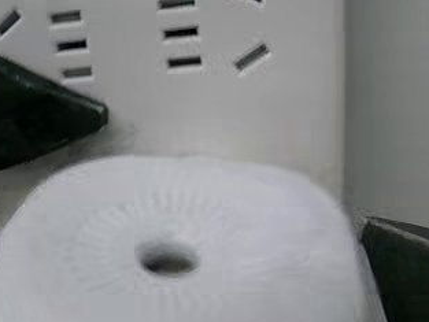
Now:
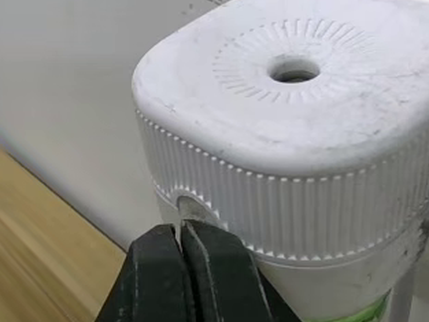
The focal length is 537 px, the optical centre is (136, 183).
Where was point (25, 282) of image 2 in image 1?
out of view
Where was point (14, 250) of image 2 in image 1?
out of view
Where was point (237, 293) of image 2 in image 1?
on the gripper
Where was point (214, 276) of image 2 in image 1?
on the gripper
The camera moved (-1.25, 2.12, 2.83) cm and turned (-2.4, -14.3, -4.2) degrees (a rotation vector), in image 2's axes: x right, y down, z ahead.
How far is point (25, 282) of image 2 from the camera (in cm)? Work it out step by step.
Same point in image 1: out of view, so can't triangulate
Estimated depth ~ 46.7 cm
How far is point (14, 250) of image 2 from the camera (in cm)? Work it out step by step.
Same point in image 1: out of view, so can't triangulate
Estimated depth ~ 49.9 cm
